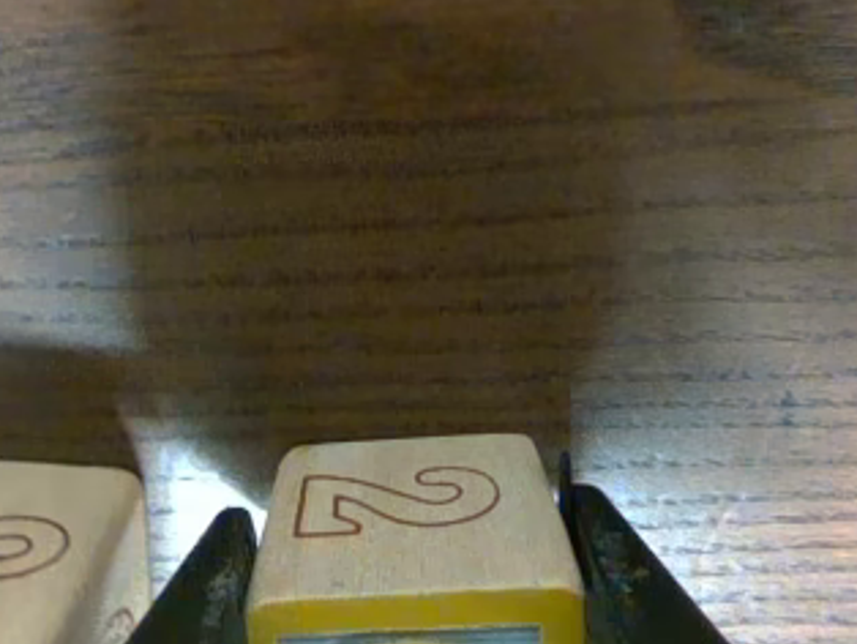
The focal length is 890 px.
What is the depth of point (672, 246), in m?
0.095
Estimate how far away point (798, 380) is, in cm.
9.9
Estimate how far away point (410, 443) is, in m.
0.101
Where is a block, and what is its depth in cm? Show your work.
Pixel: (416, 588)
Opposite edges: (249, 594), (582, 594)
Size in pixels = 582 − 249 = 333 px
Physical size ≈ 2.9 cm
Depth = focal length × physical size / size in pixels = 890 × 2.9 / 333 = 7.8 cm
